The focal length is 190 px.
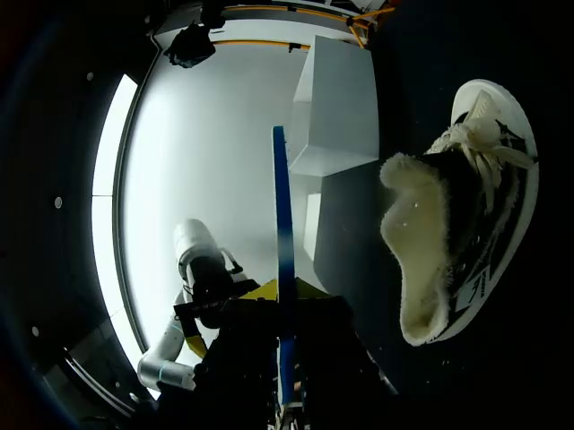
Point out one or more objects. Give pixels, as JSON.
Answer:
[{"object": "insole", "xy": [282, 251]}, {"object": "fleece-lined shoe", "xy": [458, 224]}]

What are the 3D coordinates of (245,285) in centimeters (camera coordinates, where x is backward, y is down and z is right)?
(-27.2, 11.2, -6.6)

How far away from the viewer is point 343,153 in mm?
326

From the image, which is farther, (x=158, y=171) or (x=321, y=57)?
(x=158, y=171)

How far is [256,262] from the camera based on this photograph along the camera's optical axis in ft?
5.282

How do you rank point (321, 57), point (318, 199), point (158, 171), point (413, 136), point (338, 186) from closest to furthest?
point (413, 136), point (321, 57), point (338, 186), point (318, 199), point (158, 171)

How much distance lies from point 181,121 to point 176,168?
450 mm

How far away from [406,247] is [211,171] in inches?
62.05

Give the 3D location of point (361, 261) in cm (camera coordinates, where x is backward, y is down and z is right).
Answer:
(-36.0, 9.9, 15.1)

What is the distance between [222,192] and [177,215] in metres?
0.486

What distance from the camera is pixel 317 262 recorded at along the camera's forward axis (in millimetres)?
667

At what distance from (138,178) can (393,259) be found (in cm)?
201.3

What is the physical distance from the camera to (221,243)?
1.554m

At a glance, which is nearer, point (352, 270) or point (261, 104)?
point (352, 270)

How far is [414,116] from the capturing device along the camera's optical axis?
20.9 cm

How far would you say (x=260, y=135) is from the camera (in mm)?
1467

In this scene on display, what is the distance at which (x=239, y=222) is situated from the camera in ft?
5.090

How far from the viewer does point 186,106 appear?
4.487ft
